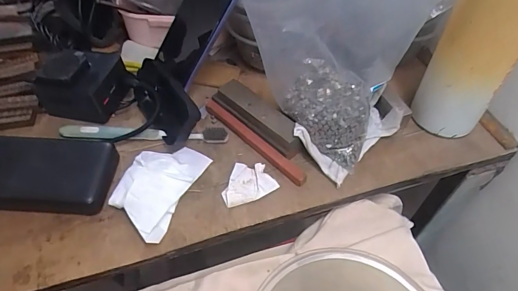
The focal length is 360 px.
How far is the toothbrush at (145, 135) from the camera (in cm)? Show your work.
Edges: (59, 133), (228, 135)
Actual size parallel to the image plane ≈ 18.4 cm
Size in the image = √((228 − 59)² + (135 − 133)²) = 169 px
Depth = focal length × actual size ÷ size in the image = 360 × 18.4 ÷ 169 = 39.2 cm
